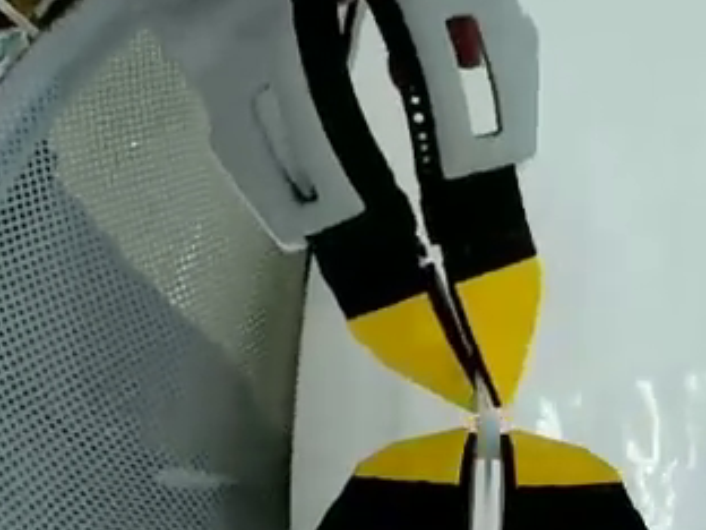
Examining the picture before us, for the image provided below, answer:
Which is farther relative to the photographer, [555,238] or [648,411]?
[555,238]

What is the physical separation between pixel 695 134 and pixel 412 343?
0.261 meters

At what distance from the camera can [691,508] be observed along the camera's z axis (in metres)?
0.154

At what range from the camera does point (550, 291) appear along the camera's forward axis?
0.716 ft

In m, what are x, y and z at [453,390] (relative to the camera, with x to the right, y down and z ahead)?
(0.025, 0.034, 0.123)

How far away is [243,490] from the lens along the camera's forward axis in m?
0.204

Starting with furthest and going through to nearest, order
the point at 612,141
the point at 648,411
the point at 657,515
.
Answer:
the point at 612,141 → the point at 648,411 → the point at 657,515

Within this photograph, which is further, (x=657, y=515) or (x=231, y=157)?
(x=657, y=515)

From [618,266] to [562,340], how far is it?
0.053m

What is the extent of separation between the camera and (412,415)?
20.5 centimetres

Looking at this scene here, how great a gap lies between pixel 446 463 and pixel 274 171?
7.0cm

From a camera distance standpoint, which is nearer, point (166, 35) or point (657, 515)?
point (166, 35)

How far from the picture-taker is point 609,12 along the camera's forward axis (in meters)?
0.316

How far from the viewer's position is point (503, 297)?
0.109 meters

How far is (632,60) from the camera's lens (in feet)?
0.933

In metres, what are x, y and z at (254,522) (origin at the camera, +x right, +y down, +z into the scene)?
(-0.053, 0.120, 0.200)

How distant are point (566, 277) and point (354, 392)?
0.118 metres

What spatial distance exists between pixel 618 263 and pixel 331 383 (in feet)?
0.509

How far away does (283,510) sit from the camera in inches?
8.13

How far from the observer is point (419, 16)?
8.2cm

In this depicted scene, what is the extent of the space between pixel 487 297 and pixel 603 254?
14.7cm

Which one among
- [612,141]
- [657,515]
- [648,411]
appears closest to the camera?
[657,515]

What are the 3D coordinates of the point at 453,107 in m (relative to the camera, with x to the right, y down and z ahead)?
(0.020, -0.032, 0.091)
